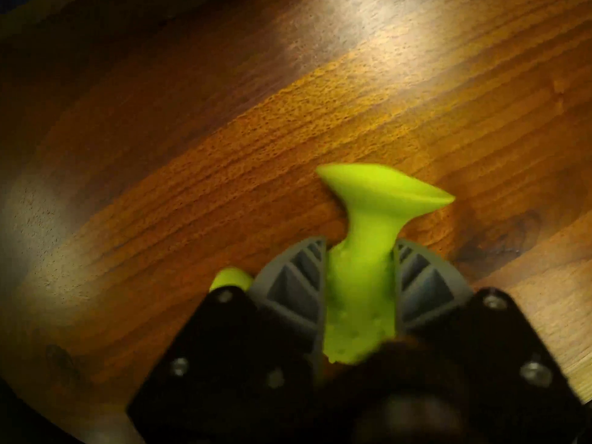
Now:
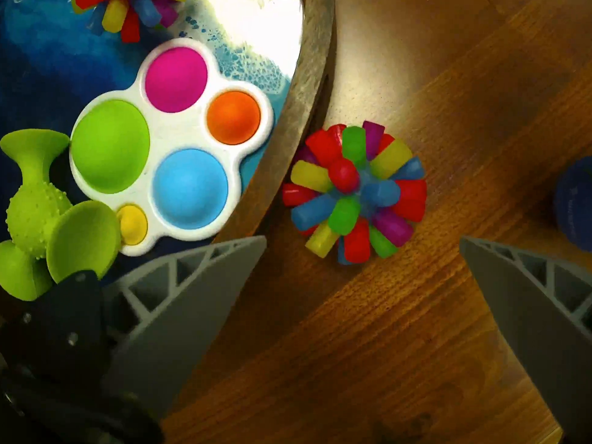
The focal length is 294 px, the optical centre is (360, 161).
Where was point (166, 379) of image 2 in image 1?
on the gripper
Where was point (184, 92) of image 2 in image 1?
out of view
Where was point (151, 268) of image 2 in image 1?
on the gripper
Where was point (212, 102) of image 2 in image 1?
out of view
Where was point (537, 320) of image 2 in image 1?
on the gripper
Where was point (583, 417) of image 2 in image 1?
on the gripper
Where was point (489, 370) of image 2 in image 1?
out of view
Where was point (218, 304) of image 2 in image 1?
on the gripper
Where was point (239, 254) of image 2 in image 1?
on the gripper
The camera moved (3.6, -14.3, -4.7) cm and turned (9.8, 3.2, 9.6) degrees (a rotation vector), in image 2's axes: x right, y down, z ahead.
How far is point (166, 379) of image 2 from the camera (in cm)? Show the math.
In image 1: it moves with the camera, so can't triangulate
Estimated depth ≈ 5.9 cm
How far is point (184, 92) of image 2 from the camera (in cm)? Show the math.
In image 1: out of view, so can't triangulate
Estimated depth ≈ 17.2 cm
